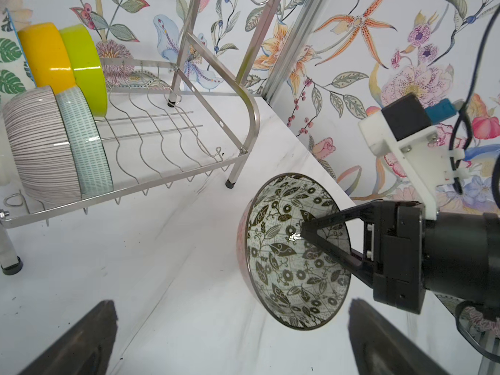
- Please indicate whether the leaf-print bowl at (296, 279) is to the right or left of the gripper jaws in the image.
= right
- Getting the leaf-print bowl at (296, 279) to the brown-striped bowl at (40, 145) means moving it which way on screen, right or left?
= left
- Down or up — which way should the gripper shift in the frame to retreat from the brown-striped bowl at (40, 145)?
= down
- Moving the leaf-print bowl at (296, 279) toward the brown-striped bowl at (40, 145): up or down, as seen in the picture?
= up
